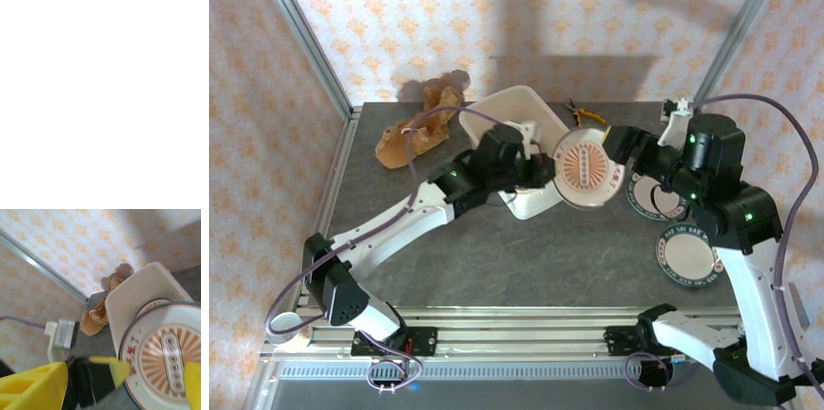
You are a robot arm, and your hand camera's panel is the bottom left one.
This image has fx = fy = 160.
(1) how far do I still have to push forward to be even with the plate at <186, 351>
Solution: 114 mm.
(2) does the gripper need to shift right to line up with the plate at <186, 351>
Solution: Yes.
